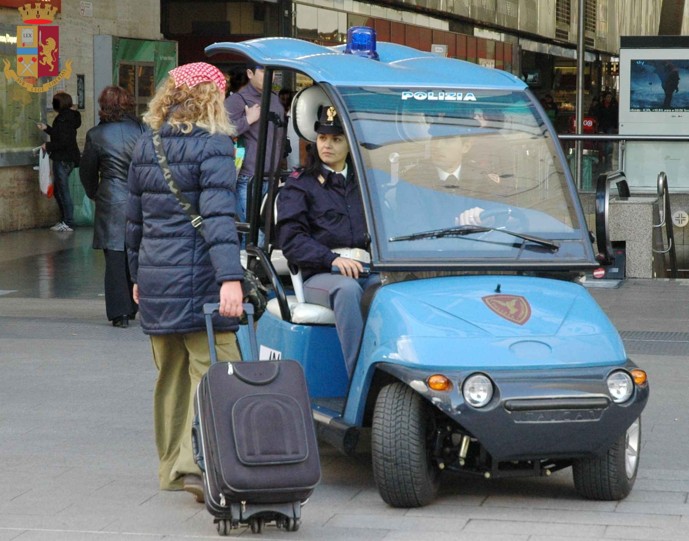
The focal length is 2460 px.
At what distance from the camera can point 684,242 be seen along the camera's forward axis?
31.3 m

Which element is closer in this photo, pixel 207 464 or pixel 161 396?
pixel 207 464

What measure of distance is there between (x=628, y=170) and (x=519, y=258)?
1971 centimetres

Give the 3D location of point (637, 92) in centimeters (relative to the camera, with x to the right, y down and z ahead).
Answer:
(403, -244, 3372)

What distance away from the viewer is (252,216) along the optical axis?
11914 mm

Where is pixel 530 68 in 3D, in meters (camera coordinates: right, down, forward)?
(5.58, -6.04, 73.56)

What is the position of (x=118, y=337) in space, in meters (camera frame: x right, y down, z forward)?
(-1.68, 0.50, 18.25)

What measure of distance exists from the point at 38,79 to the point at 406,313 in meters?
25.2

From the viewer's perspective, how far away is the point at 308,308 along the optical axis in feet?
35.3

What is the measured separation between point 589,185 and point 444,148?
17.4 meters

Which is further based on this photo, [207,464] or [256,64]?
[256,64]

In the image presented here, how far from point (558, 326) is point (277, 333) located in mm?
2064

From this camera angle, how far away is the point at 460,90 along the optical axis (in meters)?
10.7

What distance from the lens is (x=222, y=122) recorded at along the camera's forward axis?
9.71 m

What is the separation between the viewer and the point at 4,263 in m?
27.1

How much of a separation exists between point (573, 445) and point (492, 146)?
201 cm

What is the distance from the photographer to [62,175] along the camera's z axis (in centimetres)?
3394

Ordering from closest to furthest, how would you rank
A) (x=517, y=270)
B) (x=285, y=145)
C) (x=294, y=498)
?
(x=294, y=498) < (x=517, y=270) < (x=285, y=145)

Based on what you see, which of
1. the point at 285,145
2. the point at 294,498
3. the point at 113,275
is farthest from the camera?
the point at 113,275

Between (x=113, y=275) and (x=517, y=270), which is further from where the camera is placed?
(x=113, y=275)

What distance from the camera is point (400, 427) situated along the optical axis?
9.21 m

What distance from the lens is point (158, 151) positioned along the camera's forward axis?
9.54 meters

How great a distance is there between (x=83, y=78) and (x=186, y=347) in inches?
1023
